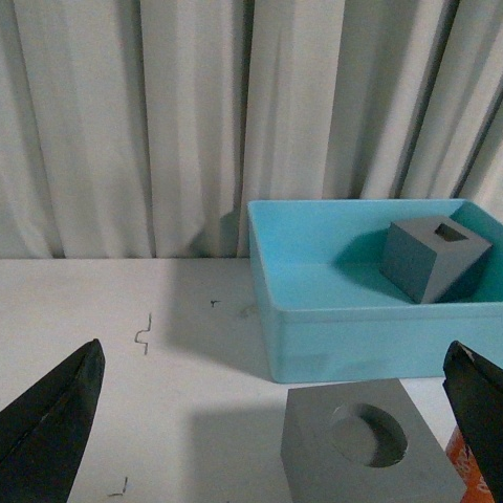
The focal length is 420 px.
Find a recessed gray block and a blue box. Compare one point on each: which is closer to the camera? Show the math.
Recessed gray block: at (358, 442), depth ~ 29.2 cm
Blue box: at (337, 324), depth ~ 37.5 cm
Depths: 29.2 < 37.5
Answer: recessed gray block
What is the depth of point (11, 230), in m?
0.59
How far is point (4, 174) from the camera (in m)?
0.54
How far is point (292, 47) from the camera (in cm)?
45.6
